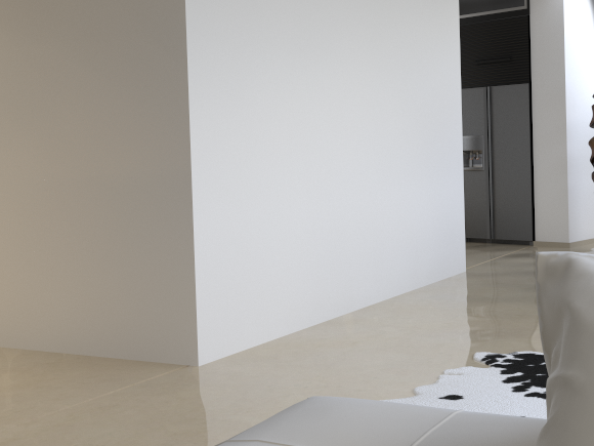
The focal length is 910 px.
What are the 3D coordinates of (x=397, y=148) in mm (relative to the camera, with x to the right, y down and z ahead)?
(767, -569, 6856)

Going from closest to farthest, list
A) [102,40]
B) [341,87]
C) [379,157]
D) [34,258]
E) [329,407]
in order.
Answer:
[329,407], [102,40], [34,258], [341,87], [379,157]

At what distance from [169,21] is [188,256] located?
123 centimetres

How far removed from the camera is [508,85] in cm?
994

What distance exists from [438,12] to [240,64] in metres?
2.96

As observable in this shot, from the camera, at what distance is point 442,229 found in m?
7.61

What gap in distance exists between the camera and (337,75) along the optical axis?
19.9 ft

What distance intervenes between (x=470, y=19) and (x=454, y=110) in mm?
2860

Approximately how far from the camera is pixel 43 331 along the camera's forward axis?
214 inches

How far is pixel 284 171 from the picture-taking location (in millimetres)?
5514

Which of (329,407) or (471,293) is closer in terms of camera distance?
(329,407)

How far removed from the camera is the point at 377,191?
21.6 feet

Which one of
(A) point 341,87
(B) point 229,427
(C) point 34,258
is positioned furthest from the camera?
(A) point 341,87

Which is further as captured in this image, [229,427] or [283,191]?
[283,191]

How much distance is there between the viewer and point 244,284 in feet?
17.0

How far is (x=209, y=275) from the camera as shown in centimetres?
491

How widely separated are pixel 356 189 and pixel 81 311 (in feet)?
6.75

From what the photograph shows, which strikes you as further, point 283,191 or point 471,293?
point 471,293

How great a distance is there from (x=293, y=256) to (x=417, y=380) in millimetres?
1531

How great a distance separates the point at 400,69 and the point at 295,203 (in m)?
1.83

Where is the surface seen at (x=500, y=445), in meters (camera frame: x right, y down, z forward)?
(0.41, 0.45, 1.82)

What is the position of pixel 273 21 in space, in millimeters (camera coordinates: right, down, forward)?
(-137, -1203, 5401)

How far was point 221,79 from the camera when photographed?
498cm
